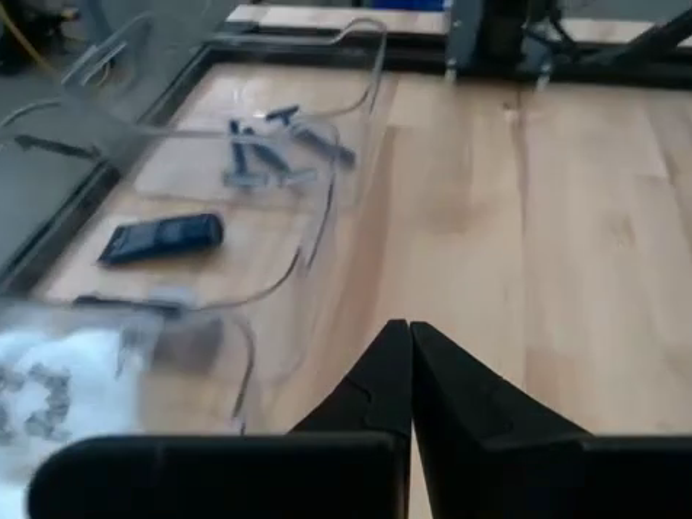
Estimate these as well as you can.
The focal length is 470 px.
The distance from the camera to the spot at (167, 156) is 49 cm.
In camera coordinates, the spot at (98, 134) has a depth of 42 cm.
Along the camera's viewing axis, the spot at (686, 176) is 43 cm out.
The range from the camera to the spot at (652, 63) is 53 cm.
